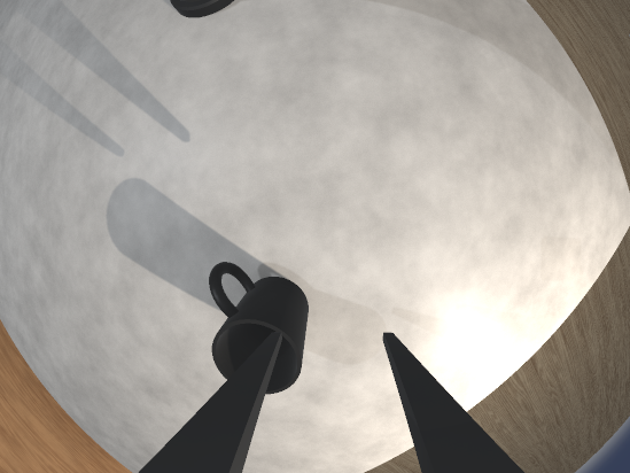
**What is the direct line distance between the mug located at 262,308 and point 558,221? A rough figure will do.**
Going straight from the mug located at 262,308 to point 558,221 covers 0.35 meters.

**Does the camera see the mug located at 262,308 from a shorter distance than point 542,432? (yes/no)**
Yes.

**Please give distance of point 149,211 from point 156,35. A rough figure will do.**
As the crow flies, point 149,211 to point 156,35 is 0.21 meters.

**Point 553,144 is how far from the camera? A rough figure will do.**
Point 553,144 sits 0.23 meters from the camera.

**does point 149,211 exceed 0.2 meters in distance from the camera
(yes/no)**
Yes.

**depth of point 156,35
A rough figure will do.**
From where the picture was taken, point 156,35 is about 0.23 meters away.

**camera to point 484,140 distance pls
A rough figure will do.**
In this image, the depth of point 484,140 is roughly 0.23 meters.

